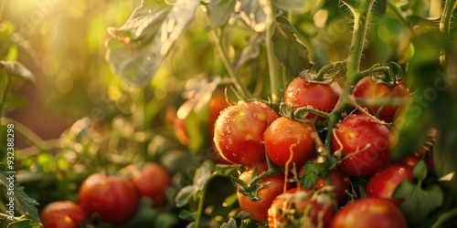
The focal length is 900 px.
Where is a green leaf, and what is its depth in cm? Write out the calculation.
Location: (289, 47)
Edges: (277, 17), (299, 72)
Size in pixels = √((299 − 277)² + (72 − 17)²) = 59 px
Actual size ≈ 6.2 cm
Distance from the camera = focal length × actual size ÷ size in pixels = 900 × 6.2 ÷ 59 = 94.6 cm
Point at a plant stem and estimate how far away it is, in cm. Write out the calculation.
Location: (272, 69)
Edges: (267, 27), (278, 104)
Size in pixels = √((278 − 267)² + (104 − 27)²) = 78 px
Actual size ≈ 8.4 cm
Distance from the camera = focal length × actual size ÷ size in pixels = 900 × 8.4 ÷ 78 = 96.9 cm
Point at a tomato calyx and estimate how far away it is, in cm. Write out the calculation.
Location: (254, 181)
Edges: (239, 191), (279, 167)
Size in pixels = √((279 − 239)² + (191 − 167)²) = 47 px
Actual size ≈ 4.4 cm
Distance from the camera = focal length × actual size ÷ size in pixels = 900 × 4.4 ÷ 47 = 84.3 cm
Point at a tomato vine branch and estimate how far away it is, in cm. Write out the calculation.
Location: (228, 65)
Edges: (211, 30), (248, 98)
Size in pixels = √((248 − 211)² + (98 − 30)²) = 77 px
Actual size ≈ 9.0 cm
Distance from the camera = focal length × actual size ÷ size in pixels = 900 × 9.0 ÷ 77 = 105.2 cm
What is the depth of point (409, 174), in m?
0.81
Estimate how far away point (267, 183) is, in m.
0.86
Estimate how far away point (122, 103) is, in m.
1.44
